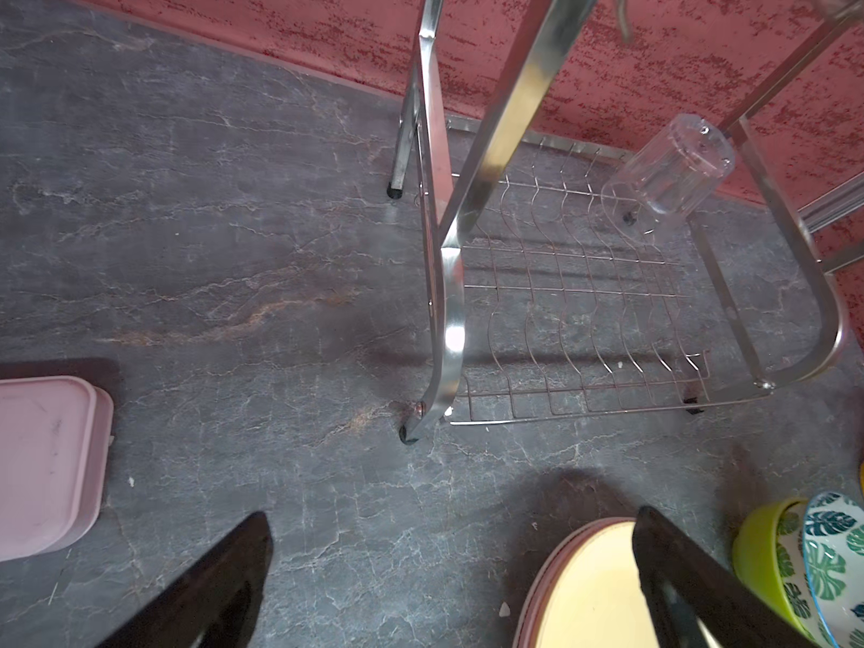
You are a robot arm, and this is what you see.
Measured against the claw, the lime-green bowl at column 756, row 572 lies right.
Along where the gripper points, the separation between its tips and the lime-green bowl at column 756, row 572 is 0.12 metres.
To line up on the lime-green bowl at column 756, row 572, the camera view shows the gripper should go down.
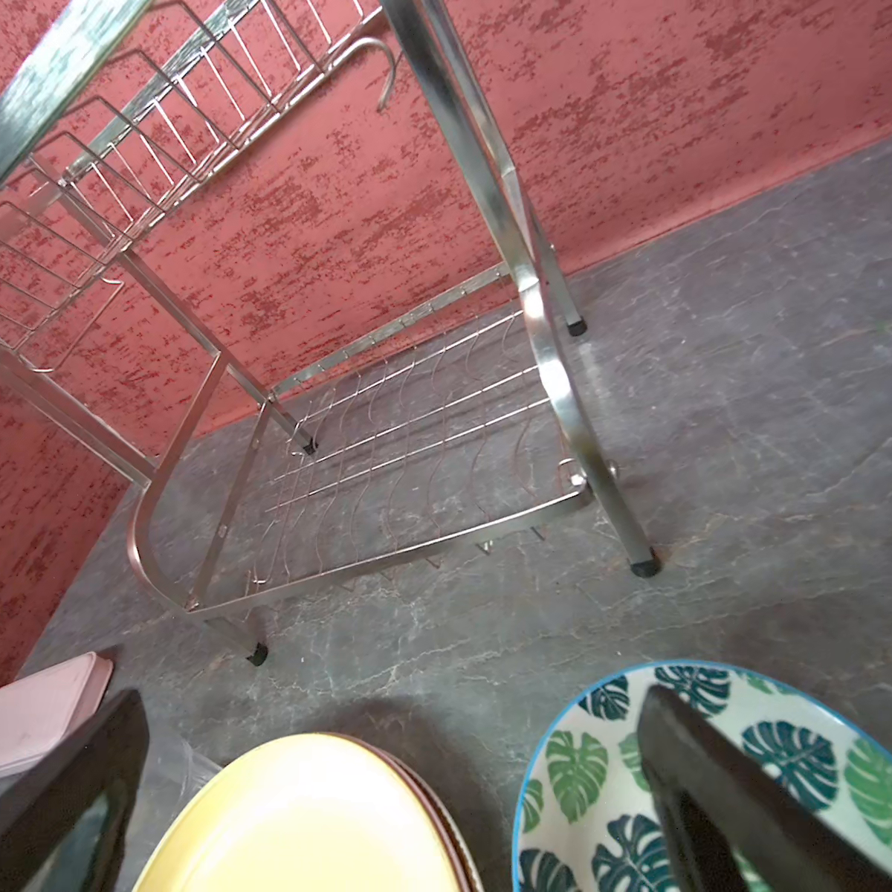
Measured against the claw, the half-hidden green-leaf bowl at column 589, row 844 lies right.
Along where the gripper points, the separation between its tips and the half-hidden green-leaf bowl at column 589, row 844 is 0.04 metres.
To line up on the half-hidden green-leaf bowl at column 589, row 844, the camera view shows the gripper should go down.
